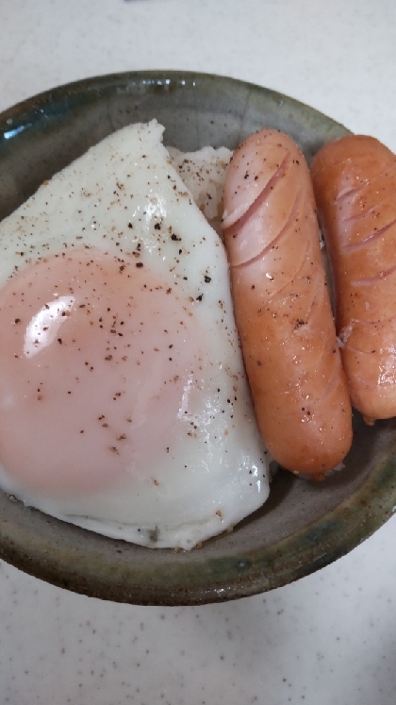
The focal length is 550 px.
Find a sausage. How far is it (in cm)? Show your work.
Position in the image: (285, 305)
Opposite edges: (256, 135), (316, 478)
Span in the image = √((316 - 256)² + (478 - 135)²) = 348 px
Physical span ≈ 9.0 cm
Distance = focal length × physical span / span in the image = 550 × 9.0 / 348 = 14.2 cm
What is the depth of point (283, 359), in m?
0.141
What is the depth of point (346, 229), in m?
0.152
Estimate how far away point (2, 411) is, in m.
0.136
